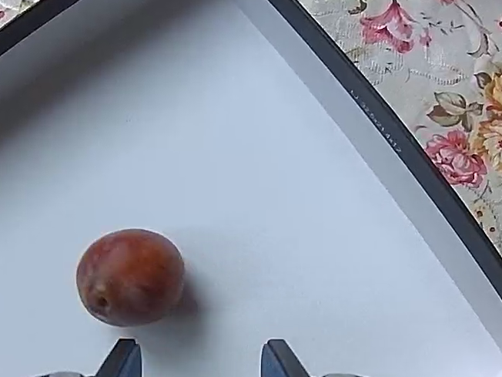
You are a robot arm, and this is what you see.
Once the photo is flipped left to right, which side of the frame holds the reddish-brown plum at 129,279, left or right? right
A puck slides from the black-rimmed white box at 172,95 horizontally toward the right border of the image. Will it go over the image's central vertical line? yes
